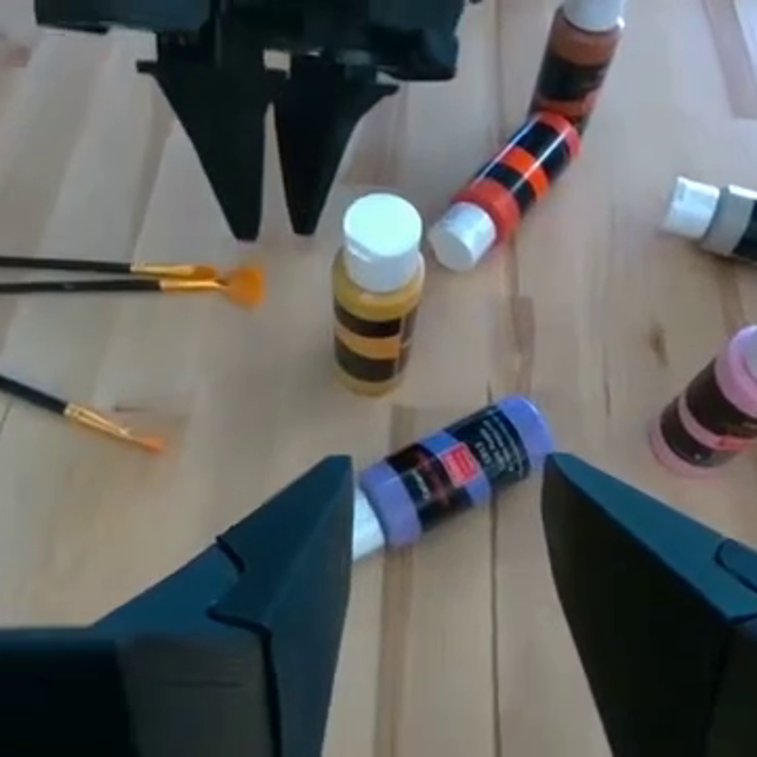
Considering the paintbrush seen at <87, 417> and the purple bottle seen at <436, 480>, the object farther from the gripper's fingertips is the paintbrush.
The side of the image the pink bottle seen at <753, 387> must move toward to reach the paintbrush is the left.
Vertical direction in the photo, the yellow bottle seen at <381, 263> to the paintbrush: down.
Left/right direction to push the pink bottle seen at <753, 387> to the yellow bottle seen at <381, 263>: left.
